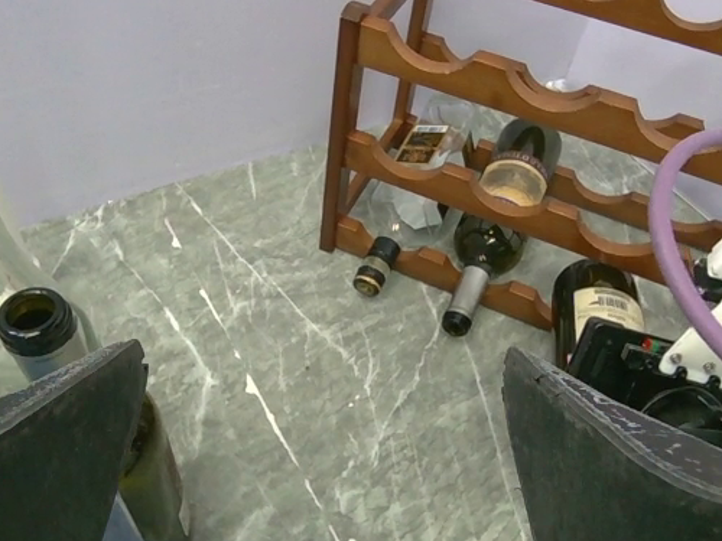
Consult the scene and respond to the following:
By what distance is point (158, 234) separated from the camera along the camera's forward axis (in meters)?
0.670

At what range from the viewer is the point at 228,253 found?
665 mm

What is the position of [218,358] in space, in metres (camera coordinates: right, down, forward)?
(-0.133, 0.082, 0.578)

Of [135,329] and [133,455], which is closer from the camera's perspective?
[133,455]

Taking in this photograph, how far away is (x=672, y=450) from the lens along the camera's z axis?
87 millimetres

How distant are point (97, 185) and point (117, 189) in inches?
0.91

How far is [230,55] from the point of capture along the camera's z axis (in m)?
0.657

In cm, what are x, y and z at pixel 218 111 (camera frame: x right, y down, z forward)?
(-15.8, -17.6, 69.4)

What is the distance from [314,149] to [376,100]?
0.099 meters

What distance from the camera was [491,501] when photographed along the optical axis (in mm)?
518

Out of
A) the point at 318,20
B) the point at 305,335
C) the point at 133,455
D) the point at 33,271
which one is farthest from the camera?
the point at 318,20

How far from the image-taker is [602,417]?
0.326 ft

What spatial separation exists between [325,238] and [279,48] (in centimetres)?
21.5

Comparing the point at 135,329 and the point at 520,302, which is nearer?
the point at 135,329

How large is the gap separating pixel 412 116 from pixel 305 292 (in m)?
0.289

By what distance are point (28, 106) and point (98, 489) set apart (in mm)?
564

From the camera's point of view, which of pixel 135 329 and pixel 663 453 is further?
pixel 135 329

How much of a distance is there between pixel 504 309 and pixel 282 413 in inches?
9.95

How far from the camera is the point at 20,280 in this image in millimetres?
360

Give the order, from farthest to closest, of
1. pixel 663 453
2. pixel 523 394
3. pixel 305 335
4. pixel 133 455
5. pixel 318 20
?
pixel 318 20
pixel 305 335
pixel 133 455
pixel 523 394
pixel 663 453

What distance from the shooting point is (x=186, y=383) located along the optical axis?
558mm

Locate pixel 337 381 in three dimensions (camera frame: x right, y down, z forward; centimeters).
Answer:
(-2.2, 10.3, 57.7)

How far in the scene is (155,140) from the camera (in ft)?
2.216
